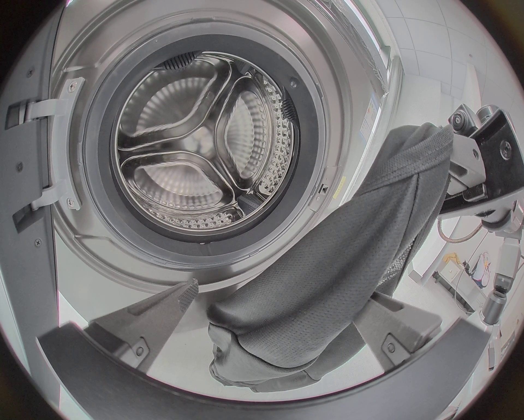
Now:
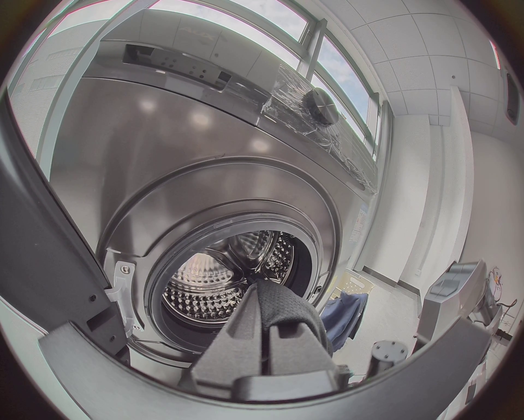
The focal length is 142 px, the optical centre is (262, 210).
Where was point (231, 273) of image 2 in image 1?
[220, 193]
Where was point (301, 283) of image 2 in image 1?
[304, 172]
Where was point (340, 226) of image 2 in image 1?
[350, 101]
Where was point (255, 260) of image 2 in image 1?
[248, 181]
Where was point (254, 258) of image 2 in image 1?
[247, 177]
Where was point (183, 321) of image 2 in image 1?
[147, 219]
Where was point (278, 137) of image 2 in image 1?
out of view
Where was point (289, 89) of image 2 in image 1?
out of view
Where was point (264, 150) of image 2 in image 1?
out of view
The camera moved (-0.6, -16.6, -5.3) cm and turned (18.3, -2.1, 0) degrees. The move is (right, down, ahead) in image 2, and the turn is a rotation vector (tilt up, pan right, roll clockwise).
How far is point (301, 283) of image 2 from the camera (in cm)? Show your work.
In image 1: (304, 172)
Lens distortion: too large to triangulate
Estimated depth ≈ 31.3 cm
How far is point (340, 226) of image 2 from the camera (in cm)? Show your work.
In image 1: (350, 101)
Lens distortion: too large to triangulate
Estimated depth ≈ 28.9 cm
